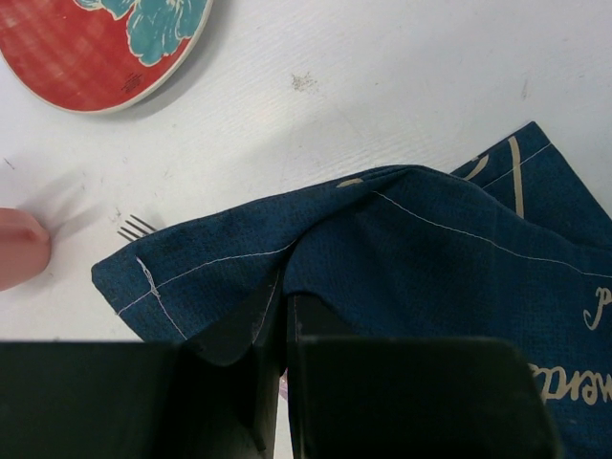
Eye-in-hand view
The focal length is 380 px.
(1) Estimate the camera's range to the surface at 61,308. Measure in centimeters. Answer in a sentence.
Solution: In camera coordinates, the surface at 61,308 has a depth of 34.5 cm.
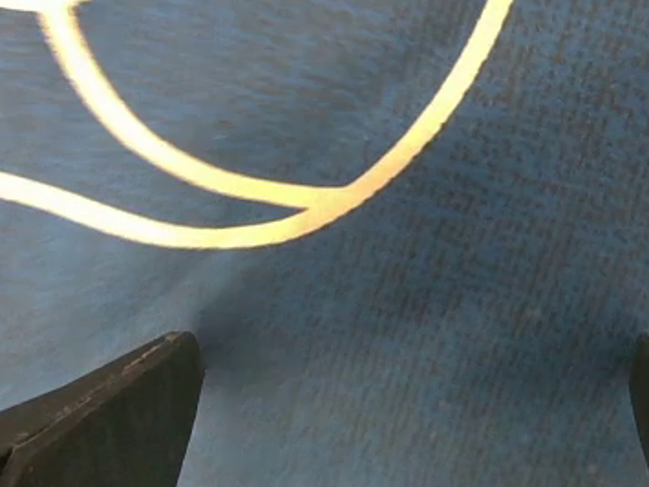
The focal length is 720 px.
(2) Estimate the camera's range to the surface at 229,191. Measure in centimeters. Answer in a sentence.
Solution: In camera coordinates, the surface at 229,191 has a depth of 14.6 cm.
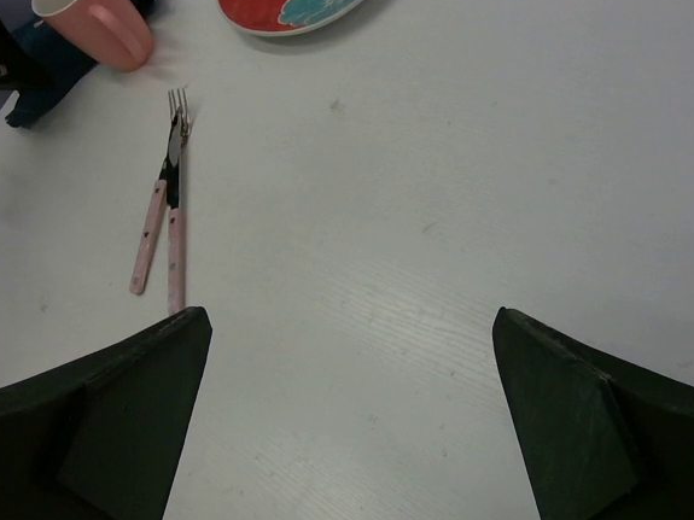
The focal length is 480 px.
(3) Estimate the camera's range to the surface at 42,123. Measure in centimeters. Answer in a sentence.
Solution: In camera coordinates, the surface at 42,123 has a depth of 58.2 cm.
